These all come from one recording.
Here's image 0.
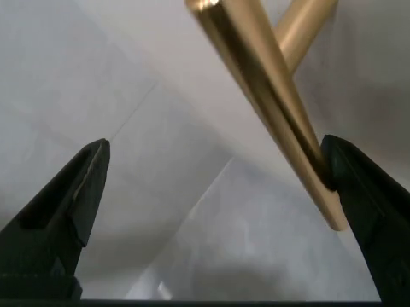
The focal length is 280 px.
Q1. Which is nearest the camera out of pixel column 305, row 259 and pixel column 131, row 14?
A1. pixel column 131, row 14

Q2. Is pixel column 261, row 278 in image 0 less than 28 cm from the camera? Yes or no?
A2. no

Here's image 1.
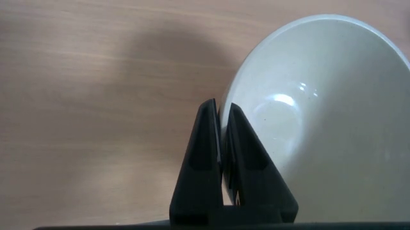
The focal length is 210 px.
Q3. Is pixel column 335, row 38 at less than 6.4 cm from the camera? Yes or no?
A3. no

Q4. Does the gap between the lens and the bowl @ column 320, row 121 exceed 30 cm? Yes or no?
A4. no

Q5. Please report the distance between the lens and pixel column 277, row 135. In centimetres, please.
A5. 17.3

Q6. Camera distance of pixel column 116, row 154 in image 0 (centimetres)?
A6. 62.5

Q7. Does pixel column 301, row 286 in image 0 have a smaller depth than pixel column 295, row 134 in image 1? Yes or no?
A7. no

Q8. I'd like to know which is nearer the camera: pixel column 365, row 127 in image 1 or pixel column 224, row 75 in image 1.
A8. pixel column 365, row 127 in image 1

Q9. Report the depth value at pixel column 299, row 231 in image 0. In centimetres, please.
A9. 70.2

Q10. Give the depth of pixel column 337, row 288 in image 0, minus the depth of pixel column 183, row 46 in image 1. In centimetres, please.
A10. 40.4

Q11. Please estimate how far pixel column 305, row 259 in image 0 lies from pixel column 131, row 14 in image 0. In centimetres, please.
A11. 63.4

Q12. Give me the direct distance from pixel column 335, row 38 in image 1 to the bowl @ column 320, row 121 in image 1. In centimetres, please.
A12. 6.9

